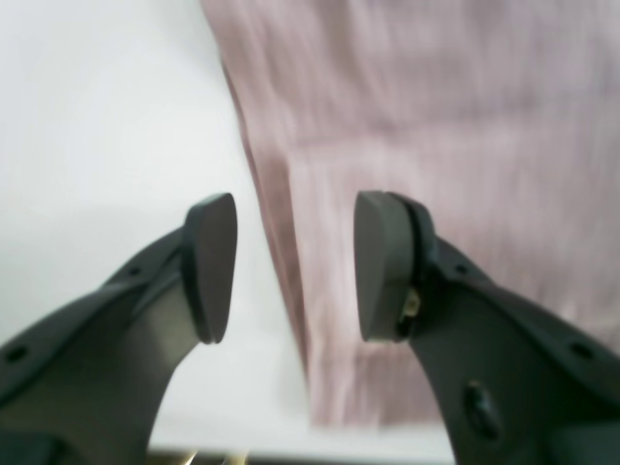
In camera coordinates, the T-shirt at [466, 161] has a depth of 17.1 centimetres.
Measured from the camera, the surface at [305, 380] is 21.7 centimetres away.
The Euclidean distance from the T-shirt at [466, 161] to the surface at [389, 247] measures 11.0 centimetres.
